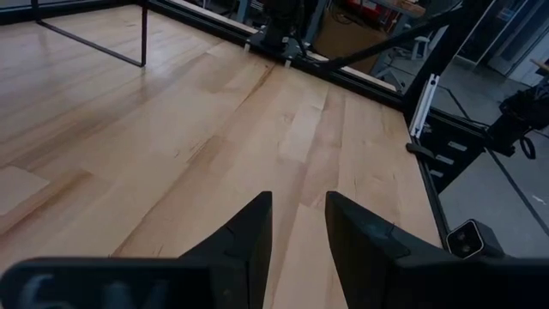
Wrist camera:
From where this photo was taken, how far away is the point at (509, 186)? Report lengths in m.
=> 2.684m.
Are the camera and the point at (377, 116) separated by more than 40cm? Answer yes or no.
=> Yes.
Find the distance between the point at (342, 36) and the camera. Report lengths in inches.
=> 89.4in.
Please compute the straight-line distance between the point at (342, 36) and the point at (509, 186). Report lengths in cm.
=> 218.7cm.
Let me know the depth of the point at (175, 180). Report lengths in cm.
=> 31.4cm.
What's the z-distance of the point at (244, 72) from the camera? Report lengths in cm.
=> 59.2cm.
